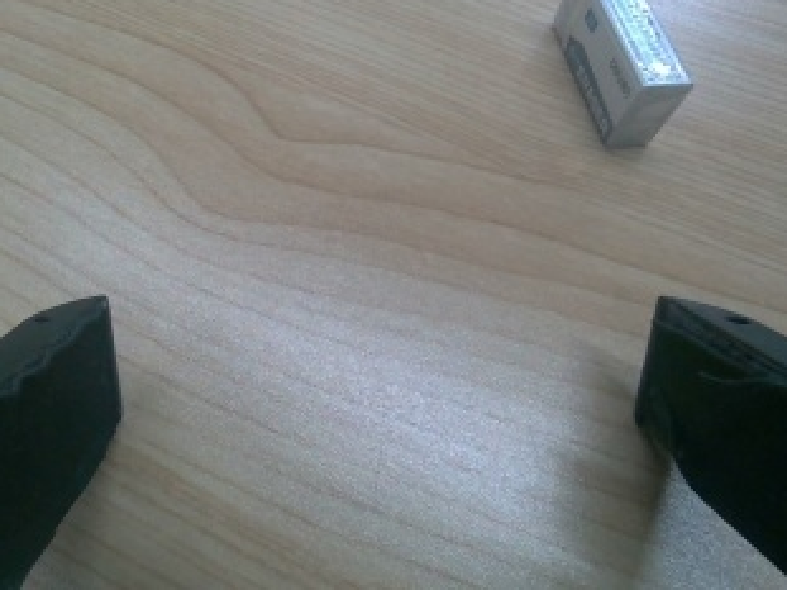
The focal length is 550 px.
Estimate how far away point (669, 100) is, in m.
0.112
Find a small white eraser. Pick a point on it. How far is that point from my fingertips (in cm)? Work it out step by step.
Where the fingertips would meet: at (371, 317), depth: about 11.2 cm
Small white eraser: at (628, 74), depth: about 11.3 cm
Forward = object depth - fingertip depth = 11.3 - 11.2 = 0.1 cm
Right of the fingertips: about 5.3 cm
Down from the fingertips: about -5.0 cm
Total distance = sqrt(forward^2 + right^2 + down^2) = sqrt(0.1^2 + 5.3^2 + (-5.0)^2) = 7.3 cm
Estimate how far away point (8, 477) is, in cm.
6.0
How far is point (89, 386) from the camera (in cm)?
7.6
